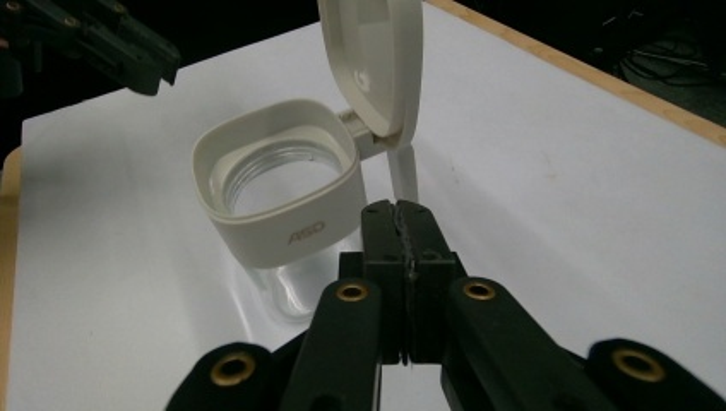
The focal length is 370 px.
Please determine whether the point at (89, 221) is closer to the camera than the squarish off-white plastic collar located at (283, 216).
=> No.
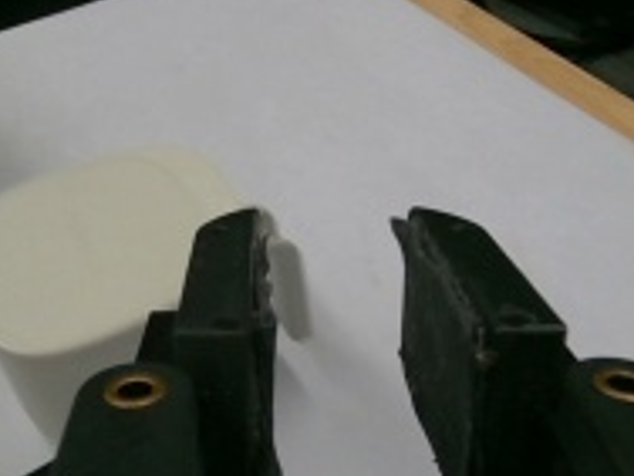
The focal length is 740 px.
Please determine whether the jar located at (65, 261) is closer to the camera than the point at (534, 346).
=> No.
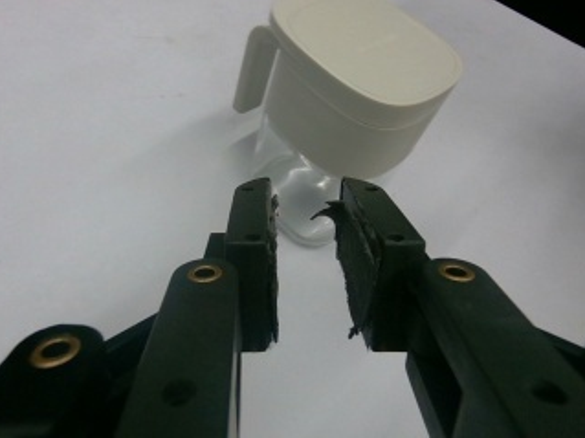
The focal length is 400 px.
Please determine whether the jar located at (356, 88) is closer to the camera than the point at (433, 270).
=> No.
